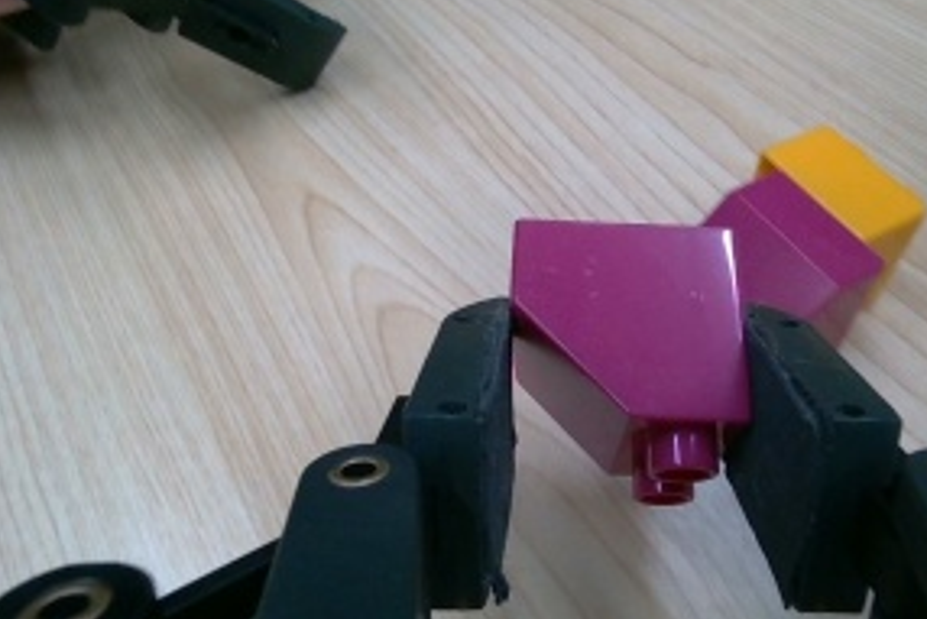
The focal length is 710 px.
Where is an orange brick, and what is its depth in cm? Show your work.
Position in the image: (847, 186)
Edges: (798, 137), (900, 254)
Apparent span = √((900 − 798)² + (254 − 137)²) = 155 px
Actual span ≈ 3.4 cm
Depth = focal length × actual span ÷ apparent span = 710 × 3.4 ÷ 155 = 15.6 cm
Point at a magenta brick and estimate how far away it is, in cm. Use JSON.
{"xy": [623, 335], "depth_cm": 9.3}
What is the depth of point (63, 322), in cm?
16.5
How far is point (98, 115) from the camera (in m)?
0.211
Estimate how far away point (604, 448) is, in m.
0.099
